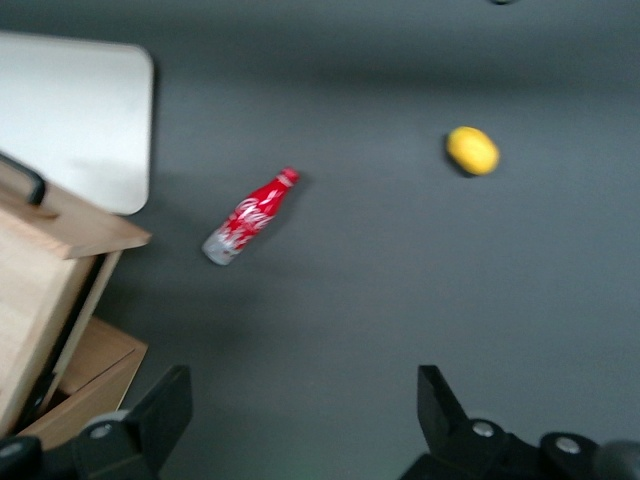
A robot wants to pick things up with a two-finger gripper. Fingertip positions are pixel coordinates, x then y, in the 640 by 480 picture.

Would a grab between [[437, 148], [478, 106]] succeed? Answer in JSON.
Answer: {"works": false, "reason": "slips"}

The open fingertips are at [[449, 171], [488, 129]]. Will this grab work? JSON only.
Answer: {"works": true}

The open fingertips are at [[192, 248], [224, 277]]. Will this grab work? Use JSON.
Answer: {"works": false, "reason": "misses"}

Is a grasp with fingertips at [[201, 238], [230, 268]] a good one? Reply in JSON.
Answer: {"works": false, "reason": "off_balance"}

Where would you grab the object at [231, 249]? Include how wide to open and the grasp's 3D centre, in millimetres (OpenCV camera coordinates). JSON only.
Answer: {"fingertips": [[237, 199], [269, 230]], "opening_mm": 73, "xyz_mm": [-117, -42, 641]}

